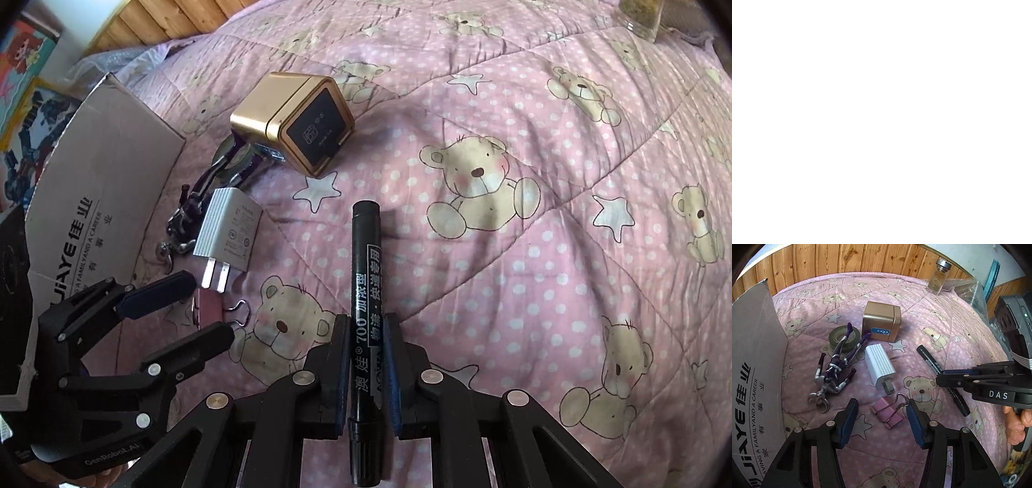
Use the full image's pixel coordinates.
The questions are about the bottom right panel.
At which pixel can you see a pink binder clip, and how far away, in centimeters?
[887,413], 12.0 centimeters

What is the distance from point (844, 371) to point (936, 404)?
127 mm

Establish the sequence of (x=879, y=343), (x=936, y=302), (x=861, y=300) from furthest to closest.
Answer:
(x=936, y=302)
(x=861, y=300)
(x=879, y=343)

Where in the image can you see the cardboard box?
(754, 356)

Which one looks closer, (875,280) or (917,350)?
(917,350)

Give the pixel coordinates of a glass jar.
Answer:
[937,275]

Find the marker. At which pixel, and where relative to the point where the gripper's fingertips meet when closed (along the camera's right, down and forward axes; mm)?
(930, 362), offset (73, -48, 32)

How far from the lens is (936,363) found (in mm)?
159

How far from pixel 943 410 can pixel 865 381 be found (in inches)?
4.36

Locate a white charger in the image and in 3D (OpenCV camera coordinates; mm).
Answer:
(880,364), at (-2, -7, 122)

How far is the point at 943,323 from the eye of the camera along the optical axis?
0.248 metres

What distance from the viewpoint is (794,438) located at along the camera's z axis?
2.06 inches

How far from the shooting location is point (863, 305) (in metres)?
0.221

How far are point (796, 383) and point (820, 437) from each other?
9.4cm

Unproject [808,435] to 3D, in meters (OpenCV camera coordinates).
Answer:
(-0.055, 0.047, 0.063)

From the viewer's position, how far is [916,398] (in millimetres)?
138

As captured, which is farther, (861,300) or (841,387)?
(861,300)

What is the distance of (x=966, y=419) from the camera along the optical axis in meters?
0.132

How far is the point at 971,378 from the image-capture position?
0.320ft

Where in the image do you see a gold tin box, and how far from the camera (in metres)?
(882,320), 0.141 metres

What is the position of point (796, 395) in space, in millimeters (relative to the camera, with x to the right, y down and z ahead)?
(-105, 29, 110)

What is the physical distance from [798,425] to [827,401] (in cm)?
4.9

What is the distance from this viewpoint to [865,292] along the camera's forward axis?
26.3 cm
